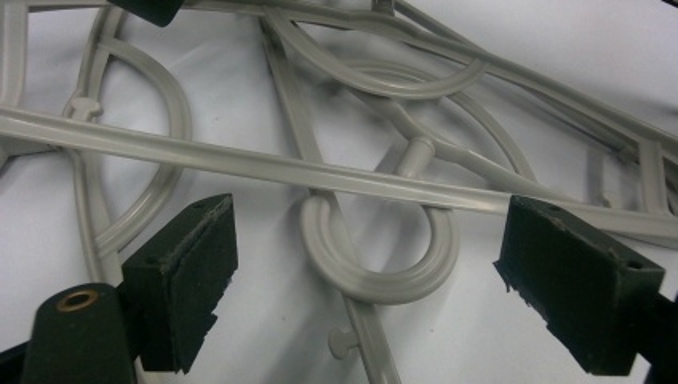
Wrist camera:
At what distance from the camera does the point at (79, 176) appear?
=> About 14.2 centimetres.
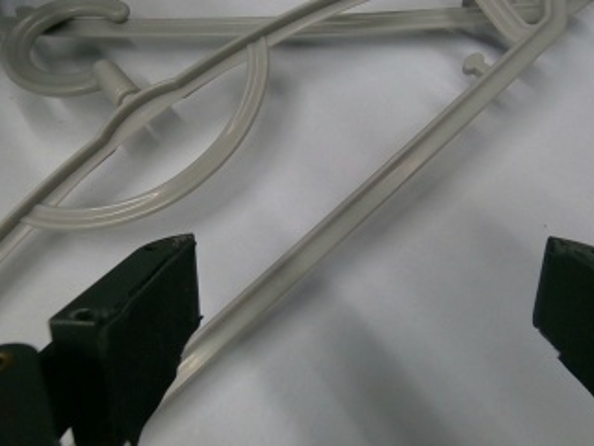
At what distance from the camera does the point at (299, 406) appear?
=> About 13.9 centimetres.
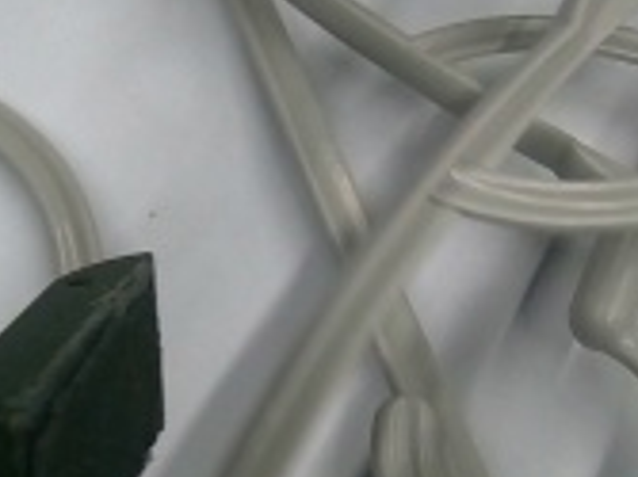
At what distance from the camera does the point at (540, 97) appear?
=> About 17.1 centimetres.
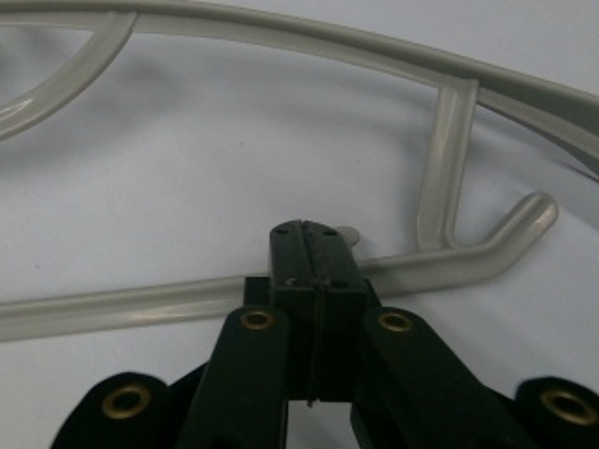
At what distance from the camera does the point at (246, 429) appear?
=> About 4.9 centimetres.
